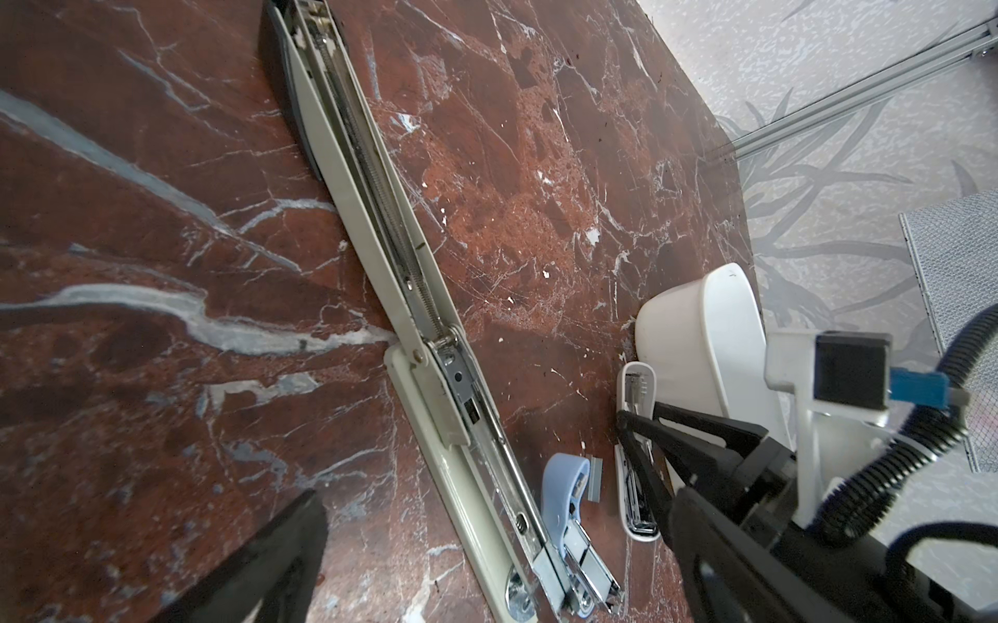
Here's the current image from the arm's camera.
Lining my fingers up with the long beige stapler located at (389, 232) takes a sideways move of 4.3 centimeters to the left.
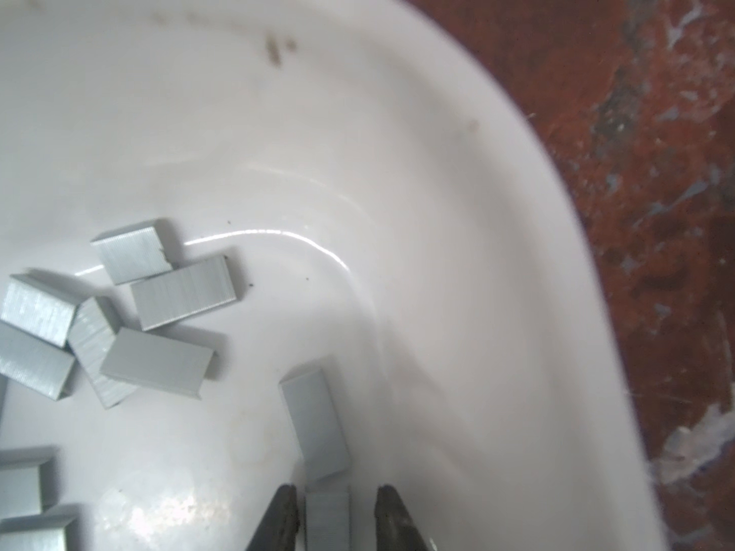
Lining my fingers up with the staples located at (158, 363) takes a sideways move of 4.6 centimeters to the left.
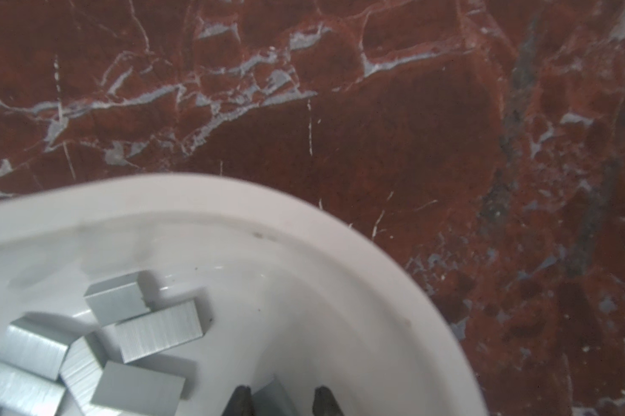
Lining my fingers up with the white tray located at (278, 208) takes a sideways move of 0.1 centimeters to the right.
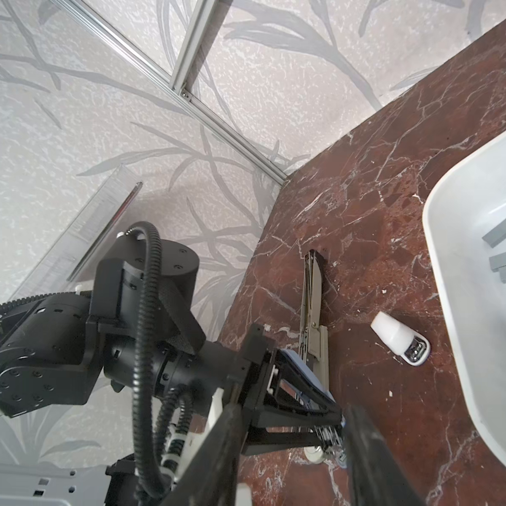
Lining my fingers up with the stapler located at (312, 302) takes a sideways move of 3.9 centimeters to the right.
